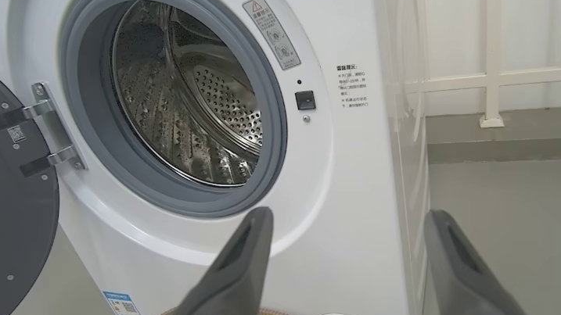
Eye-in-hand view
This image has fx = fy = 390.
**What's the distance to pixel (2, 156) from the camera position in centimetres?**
55 cm

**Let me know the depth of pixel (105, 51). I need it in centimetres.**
59 cm

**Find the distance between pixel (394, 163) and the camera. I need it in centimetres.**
42 cm

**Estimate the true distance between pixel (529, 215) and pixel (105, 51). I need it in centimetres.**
89 cm

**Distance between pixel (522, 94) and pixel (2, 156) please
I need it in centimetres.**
124 cm

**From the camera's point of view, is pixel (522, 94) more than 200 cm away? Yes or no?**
No

